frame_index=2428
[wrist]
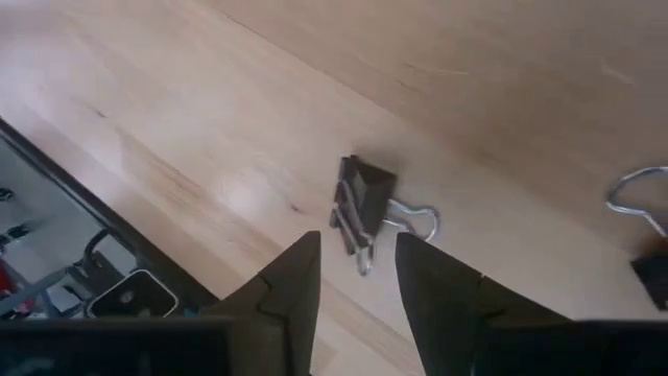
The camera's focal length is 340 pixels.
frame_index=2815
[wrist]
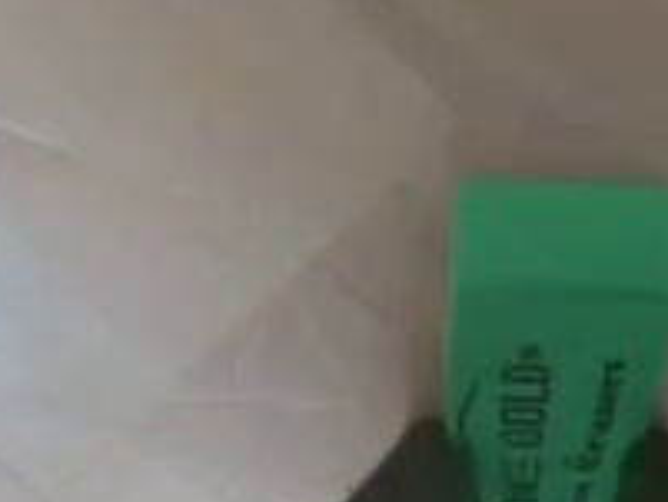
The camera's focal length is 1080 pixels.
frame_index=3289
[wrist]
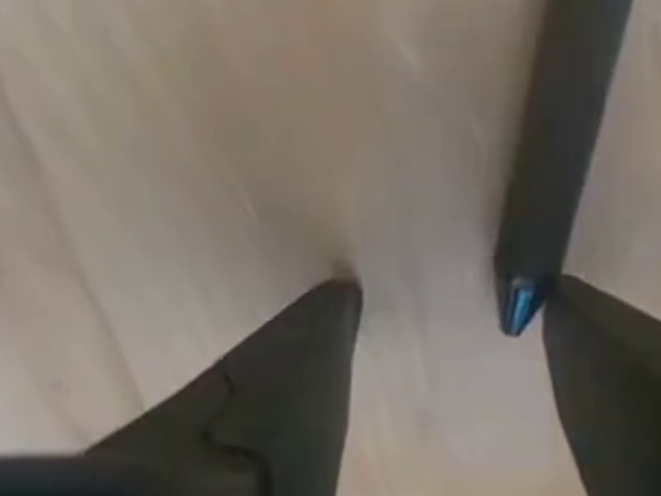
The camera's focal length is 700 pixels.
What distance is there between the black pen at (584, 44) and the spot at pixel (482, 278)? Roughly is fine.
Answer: 3 cm
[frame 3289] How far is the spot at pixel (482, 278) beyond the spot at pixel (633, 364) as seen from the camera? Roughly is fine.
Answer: 2 cm
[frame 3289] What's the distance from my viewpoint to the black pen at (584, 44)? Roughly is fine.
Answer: 8 cm
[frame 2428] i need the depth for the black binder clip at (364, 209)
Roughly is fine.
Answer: 12 cm
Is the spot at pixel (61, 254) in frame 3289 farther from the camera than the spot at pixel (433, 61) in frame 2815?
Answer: yes
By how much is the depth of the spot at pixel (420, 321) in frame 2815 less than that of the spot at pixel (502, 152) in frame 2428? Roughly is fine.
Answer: 2 cm
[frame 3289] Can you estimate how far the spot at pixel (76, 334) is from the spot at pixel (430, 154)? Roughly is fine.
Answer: 5 cm
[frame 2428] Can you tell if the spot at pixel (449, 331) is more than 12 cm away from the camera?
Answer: no
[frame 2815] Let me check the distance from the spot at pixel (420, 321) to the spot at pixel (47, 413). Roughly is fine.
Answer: 3 cm
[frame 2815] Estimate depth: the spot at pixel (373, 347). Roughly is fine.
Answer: 8 cm
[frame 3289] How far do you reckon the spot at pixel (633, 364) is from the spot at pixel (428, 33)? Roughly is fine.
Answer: 4 cm
